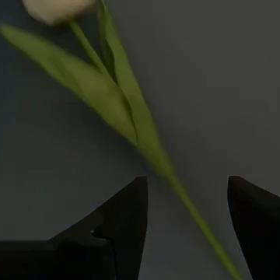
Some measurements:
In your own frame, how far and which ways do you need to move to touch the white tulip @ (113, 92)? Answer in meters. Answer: Left 0.035 metres, up 0.036 metres, forward 0.024 metres.
